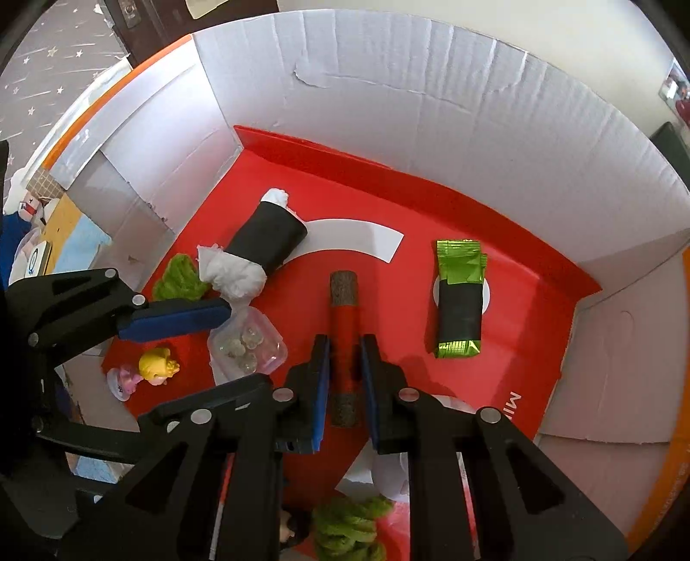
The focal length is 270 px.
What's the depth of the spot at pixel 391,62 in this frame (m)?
0.084
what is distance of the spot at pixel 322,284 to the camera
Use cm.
14.3
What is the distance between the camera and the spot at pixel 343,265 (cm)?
14.6
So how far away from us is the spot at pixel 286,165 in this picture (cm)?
17.3
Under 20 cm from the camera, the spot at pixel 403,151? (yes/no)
Yes.
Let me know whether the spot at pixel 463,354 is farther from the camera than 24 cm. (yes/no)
No.
